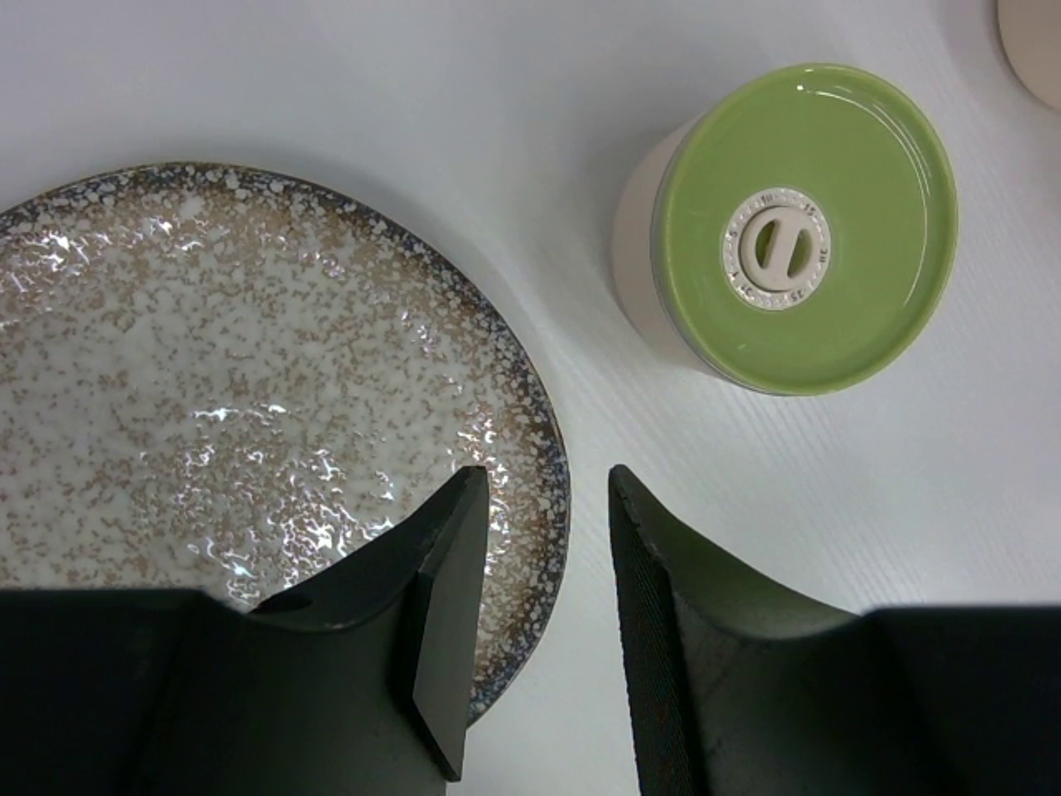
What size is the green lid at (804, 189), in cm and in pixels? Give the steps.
Real size ≈ 11.3 cm
Edge pixels: (804, 65), (804, 393)
Size in pixels = 393 − 65 = 328 px
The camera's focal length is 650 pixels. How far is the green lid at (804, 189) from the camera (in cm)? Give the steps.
Distance from the camera = focal length × real size ÷ size in pixels = 650 × 11.3 ÷ 328 = 22.4 cm
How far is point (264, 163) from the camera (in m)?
0.255
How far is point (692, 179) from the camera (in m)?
0.219
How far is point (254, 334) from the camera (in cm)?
25.9
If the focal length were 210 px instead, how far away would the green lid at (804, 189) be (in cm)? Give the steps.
Distance from the camera = focal length × real size ÷ size in pixels = 210 × 11.3 ÷ 328 = 7.2 cm
